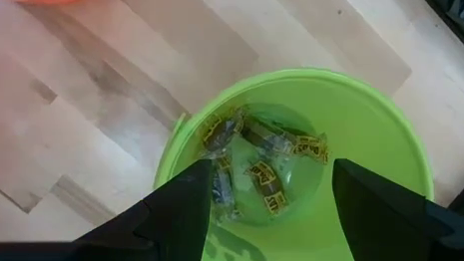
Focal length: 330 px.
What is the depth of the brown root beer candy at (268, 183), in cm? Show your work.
Real size ≈ 4.4 cm
Edges: (256, 163), (282, 208)
Size in pixels = sqrt((282 - 256)^2 + (208 - 163)^2) = 52 px
Depth = focal length * real size / size in pixels = 330 * 4.4 / 52 = 27.9 cm
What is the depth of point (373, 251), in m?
0.081
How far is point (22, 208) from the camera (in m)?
0.254
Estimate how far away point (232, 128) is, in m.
0.253
